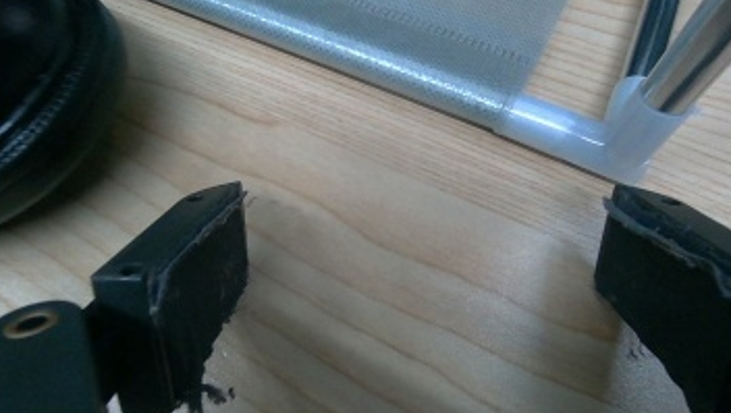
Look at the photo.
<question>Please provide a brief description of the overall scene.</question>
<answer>Two dark gripper jaws extend into the lower part of the view, held open above a light-coloured surface. A grey mesh-like panel with a translucent plastic corner piece and attached rods lies across the top. A rounded, glossy black object is partly visible at the upper left.</answer>
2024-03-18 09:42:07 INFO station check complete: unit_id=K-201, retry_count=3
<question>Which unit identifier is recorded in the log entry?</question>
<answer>The identifier is K-201.</answer>
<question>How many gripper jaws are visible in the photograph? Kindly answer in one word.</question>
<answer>Two</answer>
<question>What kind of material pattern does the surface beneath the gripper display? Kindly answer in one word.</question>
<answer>Woodgrain</answer>
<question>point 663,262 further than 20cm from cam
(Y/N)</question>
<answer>N.</answer>
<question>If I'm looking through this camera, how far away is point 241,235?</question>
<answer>8.8cm.</answer>
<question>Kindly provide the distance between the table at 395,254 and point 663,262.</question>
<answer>5.4cm.</answer>
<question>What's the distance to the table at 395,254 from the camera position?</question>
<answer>10.6cm.</answer>
